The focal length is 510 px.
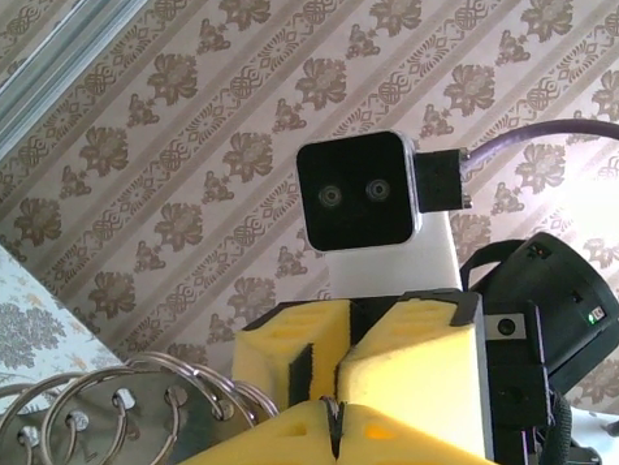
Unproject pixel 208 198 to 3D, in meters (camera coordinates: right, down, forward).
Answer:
(-0.136, -0.045, 0.691)

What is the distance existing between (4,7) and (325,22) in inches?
14.37

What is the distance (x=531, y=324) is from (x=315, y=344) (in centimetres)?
8.9

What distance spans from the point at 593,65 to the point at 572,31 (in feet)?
0.17

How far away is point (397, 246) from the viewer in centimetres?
18.8

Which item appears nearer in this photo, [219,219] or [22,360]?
[22,360]

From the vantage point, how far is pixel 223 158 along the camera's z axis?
0.69 metres

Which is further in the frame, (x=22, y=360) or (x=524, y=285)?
(x=22, y=360)

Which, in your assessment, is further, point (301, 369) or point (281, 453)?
point (301, 369)

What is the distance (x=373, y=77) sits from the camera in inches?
26.21

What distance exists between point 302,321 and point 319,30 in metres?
0.59

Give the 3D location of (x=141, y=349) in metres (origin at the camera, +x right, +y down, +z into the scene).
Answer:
(-0.237, 0.165, 0.717)

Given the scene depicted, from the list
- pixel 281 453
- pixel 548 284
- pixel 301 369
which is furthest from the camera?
pixel 548 284

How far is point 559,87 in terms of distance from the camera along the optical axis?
65.6 cm

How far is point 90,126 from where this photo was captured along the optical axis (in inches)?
27.14

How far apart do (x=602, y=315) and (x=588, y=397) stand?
571 millimetres

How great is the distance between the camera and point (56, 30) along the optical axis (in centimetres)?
64.6

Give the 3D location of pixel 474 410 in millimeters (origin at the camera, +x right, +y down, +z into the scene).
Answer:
(37, 40, 111)

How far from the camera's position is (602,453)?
28.4cm

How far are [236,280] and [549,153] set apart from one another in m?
0.46

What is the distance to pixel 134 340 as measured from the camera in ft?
2.35

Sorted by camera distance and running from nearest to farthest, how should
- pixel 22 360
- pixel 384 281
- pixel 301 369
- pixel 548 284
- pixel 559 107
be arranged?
pixel 301 369
pixel 384 281
pixel 548 284
pixel 22 360
pixel 559 107

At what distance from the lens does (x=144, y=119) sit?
684 mm
